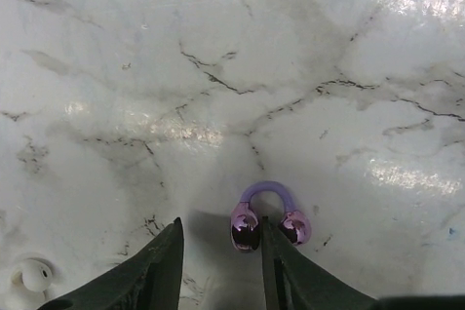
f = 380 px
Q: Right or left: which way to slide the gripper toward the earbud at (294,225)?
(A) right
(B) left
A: A
